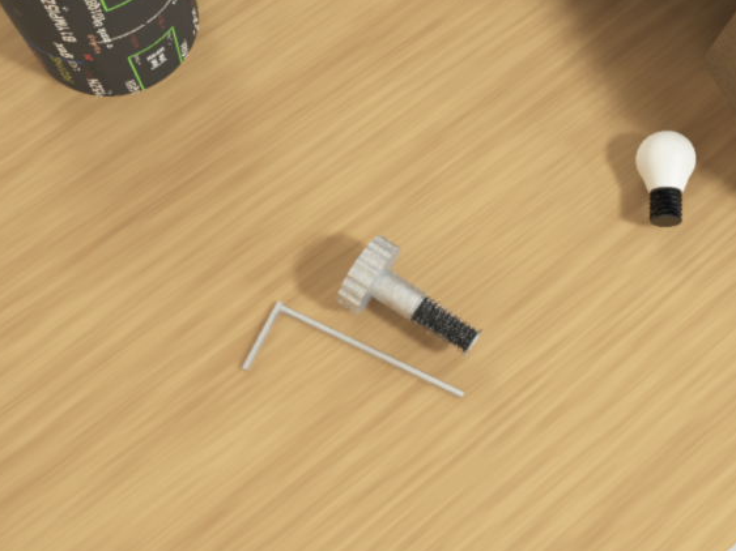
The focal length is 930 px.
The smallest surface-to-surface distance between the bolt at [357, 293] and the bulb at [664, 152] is 0.078 metres.
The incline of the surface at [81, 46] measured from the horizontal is 88 degrees.
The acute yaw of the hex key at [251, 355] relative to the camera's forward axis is 69 degrees.
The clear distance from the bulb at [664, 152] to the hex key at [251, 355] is 0.094 metres.
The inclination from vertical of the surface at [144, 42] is 2 degrees.
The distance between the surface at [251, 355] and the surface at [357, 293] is 0.047 metres.
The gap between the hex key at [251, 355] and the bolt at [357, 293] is 0.009 metres.
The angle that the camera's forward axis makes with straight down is 17 degrees.
